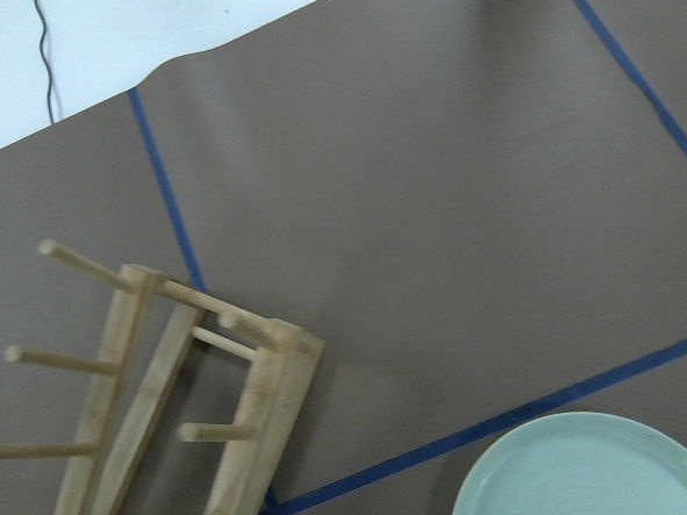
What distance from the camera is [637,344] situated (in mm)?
373

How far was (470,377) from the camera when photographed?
38.4 centimetres

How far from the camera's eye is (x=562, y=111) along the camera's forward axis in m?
0.431

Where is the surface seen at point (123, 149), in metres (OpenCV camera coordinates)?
(-0.200, -0.098, 0.491)

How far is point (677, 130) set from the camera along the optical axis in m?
0.411

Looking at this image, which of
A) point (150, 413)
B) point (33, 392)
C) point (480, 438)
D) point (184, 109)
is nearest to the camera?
point (480, 438)

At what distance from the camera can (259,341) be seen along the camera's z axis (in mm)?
337

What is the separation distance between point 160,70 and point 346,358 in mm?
321

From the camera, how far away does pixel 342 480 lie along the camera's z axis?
1.238ft

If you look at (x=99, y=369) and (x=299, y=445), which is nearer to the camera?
(x=99, y=369)

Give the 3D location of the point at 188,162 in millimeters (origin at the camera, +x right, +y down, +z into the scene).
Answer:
(-136, -84, 475)

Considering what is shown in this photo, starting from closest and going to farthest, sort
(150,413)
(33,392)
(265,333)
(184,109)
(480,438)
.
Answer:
(265,333), (480,438), (150,413), (33,392), (184,109)

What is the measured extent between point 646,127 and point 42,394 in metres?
0.522

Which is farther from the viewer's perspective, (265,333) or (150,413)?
(150,413)

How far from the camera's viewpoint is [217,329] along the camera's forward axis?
0.424 metres

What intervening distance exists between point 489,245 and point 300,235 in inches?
5.84

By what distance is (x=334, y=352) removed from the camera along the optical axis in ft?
1.329

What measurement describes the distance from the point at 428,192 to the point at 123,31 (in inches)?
18.44

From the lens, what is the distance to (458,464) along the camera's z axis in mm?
369

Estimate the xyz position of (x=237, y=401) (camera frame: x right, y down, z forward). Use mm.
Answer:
(-81, 110, 410)

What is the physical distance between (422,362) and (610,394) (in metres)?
0.128

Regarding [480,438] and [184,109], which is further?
[184,109]

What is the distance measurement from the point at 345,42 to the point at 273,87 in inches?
2.96
